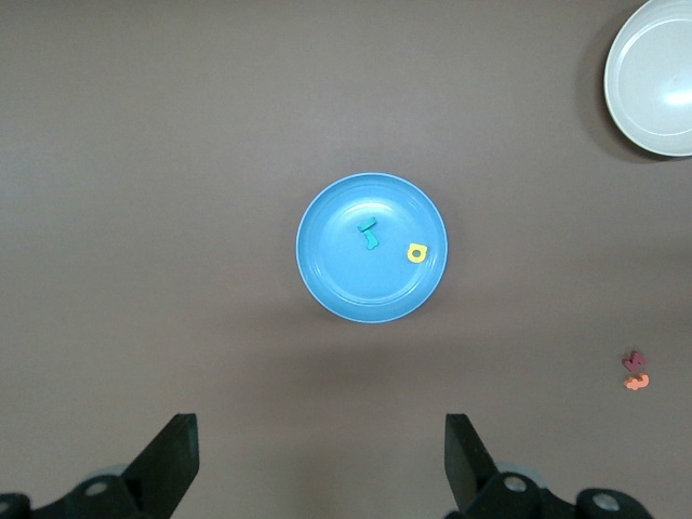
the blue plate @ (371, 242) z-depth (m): 0.564
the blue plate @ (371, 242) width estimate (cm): 19.7
